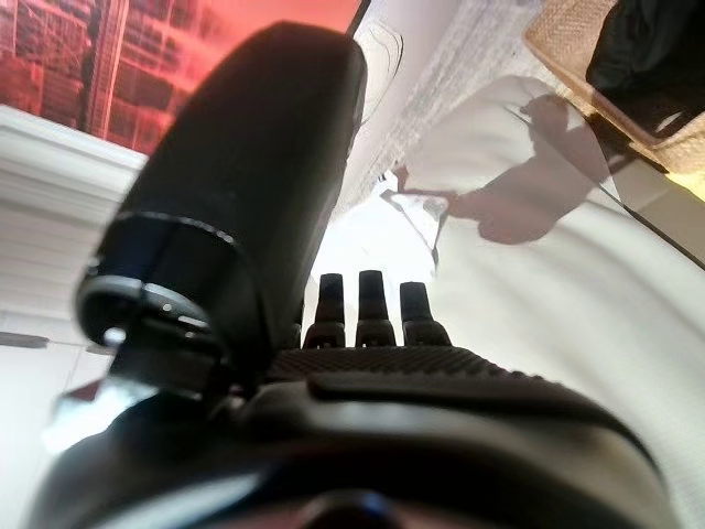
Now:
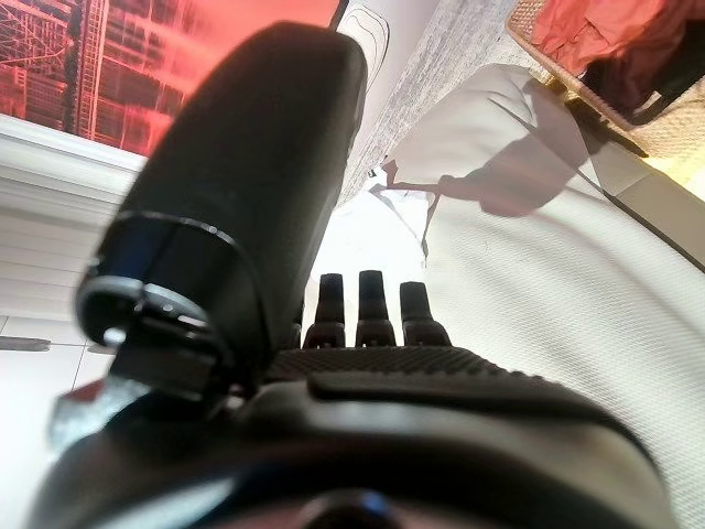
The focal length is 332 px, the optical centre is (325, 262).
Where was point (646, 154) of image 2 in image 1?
[666, 170]
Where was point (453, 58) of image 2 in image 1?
[466, 72]
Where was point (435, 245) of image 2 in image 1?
[446, 252]
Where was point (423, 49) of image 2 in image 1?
[436, 62]
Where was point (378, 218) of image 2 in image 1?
[388, 223]
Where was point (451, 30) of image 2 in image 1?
[465, 44]
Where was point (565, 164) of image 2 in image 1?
[585, 177]
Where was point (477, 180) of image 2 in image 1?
[492, 188]
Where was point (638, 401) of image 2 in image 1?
[663, 425]
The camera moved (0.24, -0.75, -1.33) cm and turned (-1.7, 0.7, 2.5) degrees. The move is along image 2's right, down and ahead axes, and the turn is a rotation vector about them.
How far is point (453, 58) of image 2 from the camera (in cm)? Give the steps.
Match in image 1: (466, 72)
Lens distortion: small
Corrected for the turn = (466, 72) rotated by (1.7, -0.7, -2.5) degrees = (455, 54)
Disparity in y = 54 - 58 = -4 px, too small to triangulate
Estimated depth: about 121.8 cm
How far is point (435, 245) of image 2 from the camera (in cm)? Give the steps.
Match in image 1: (446, 252)
Lens distortion: small
Corrected for the turn = (446, 252) rotated by (1.7, -0.7, -2.5) degrees = (441, 237)
Disparity in y = 237 - 245 = -8 px, too small to triangulate
Estimated depth: about 39.2 cm
